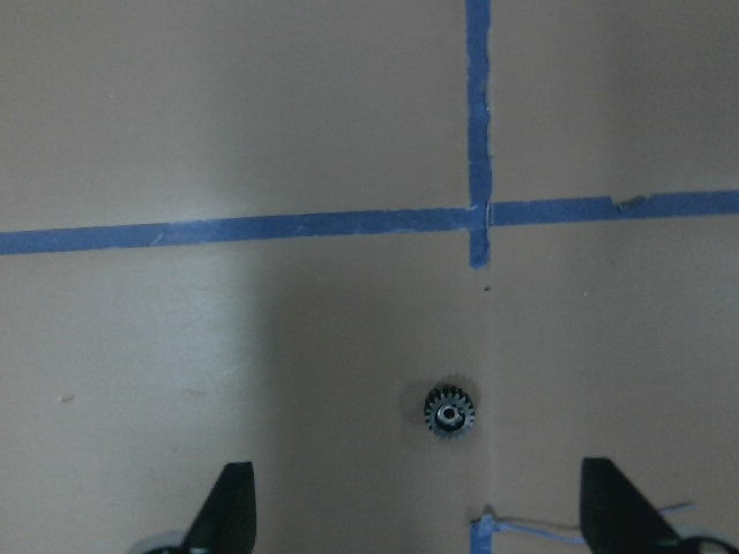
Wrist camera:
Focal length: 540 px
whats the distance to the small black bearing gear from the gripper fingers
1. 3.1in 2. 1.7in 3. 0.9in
1. 3.1in
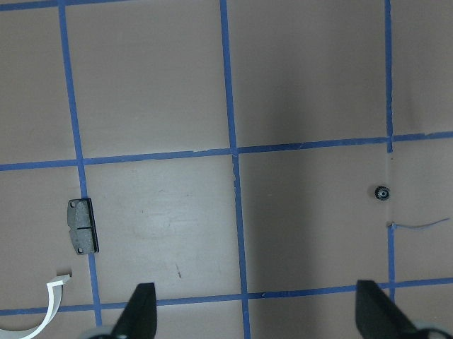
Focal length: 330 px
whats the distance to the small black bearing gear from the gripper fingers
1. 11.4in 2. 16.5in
2. 16.5in
